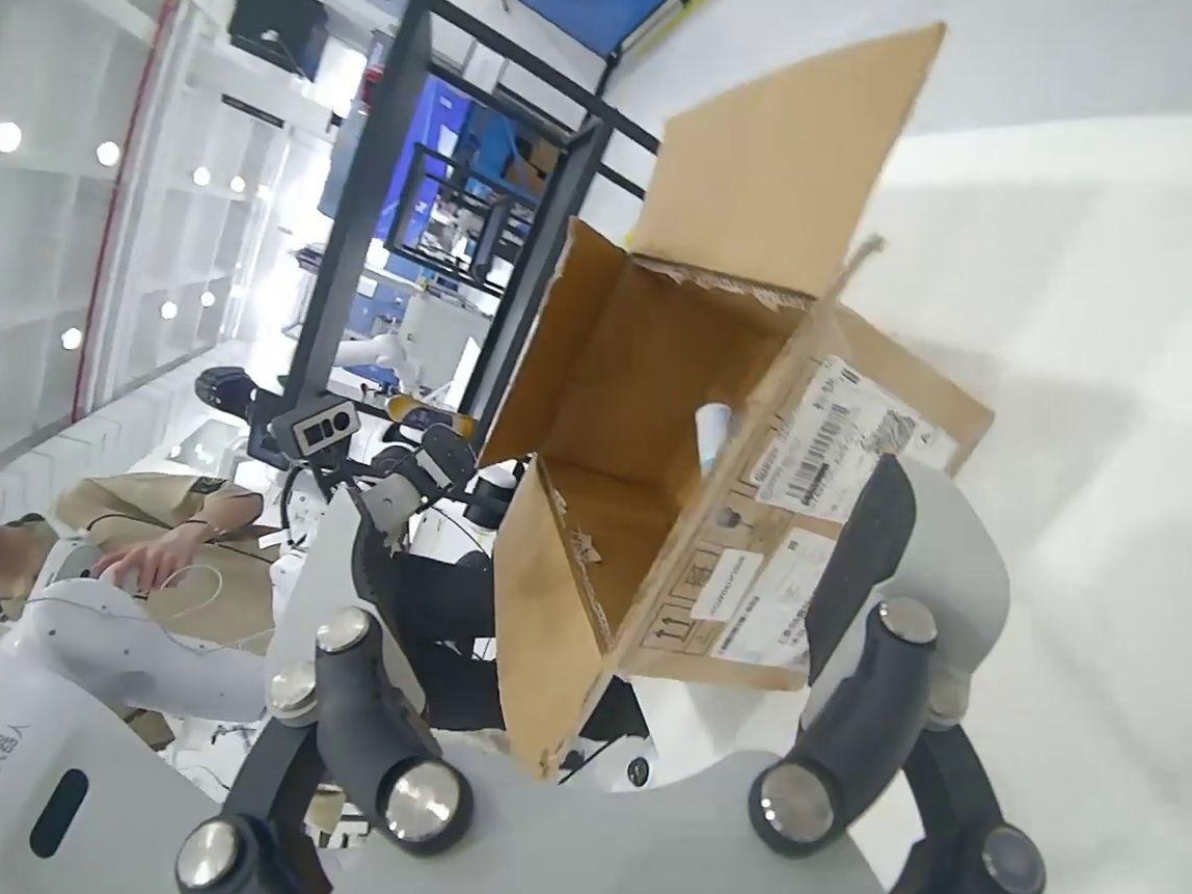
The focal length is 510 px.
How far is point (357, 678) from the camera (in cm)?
7.0
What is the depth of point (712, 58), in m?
2.574
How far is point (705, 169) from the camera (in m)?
0.362
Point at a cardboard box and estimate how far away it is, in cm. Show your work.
Pixel: (628, 565)
Edge pixels: (690, 111), (762, 687)
Span in pixels = √((762 - 690)² + (687 - 111)²) = 580 px
Real span ≈ 44.1 cm
Distance from the camera = focal length × real span / span in pixels = 510 × 44.1 / 580 = 38.8 cm
